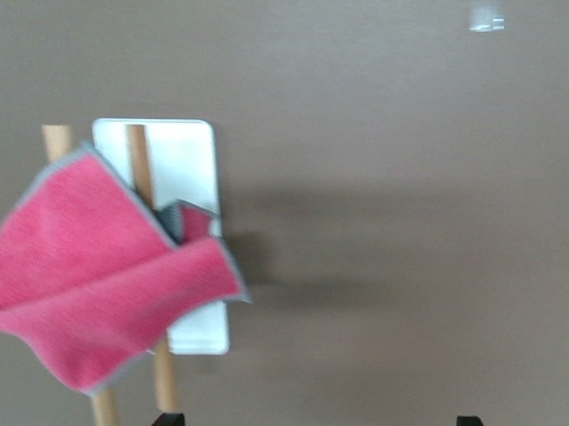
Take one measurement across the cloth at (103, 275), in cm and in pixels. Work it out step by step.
Actual size ≈ 13.5 cm
Endpoints: (12, 210), (170, 323)
Size in the image = √((170 - 12)² + (323 - 210)²) = 194 px
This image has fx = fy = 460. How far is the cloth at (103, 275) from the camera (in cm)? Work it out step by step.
Distance = focal length · actual size / size in the image = 460 · 13.5 / 194 = 32.0 cm
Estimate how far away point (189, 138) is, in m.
0.422
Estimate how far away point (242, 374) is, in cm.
50.7
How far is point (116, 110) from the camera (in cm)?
41.8
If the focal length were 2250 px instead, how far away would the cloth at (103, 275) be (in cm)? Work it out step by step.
Distance = focal length · actual size / size in the image = 2250 · 13.5 / 194 = 156.6 cm
